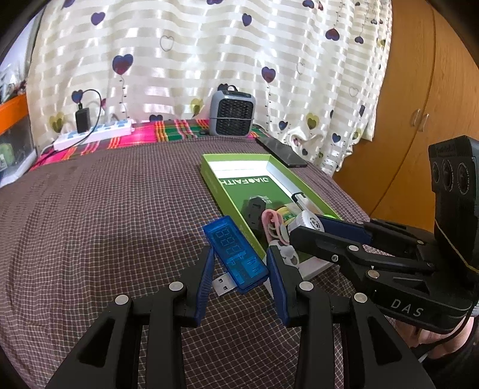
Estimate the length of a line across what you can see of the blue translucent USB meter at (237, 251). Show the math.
True size ≈ 2.1 cm
Opposite edges: (221, 261), (250, 244)
Apparent size = √((250 − 221)² + (261 − 244)²) = 34 px
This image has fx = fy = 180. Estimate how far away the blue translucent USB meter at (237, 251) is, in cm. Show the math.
Distance = focal length × true size ÷ apparent size = 180 × 2.1 ÷ 34 = 11.1 cm
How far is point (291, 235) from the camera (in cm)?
12.8
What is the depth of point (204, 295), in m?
0.08
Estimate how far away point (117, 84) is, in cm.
36.4
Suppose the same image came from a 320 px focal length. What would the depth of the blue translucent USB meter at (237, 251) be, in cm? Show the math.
Distance = focal length × true size ÷ apparent size = 320 × 2.1 ÷ 34 = 19.8 cm
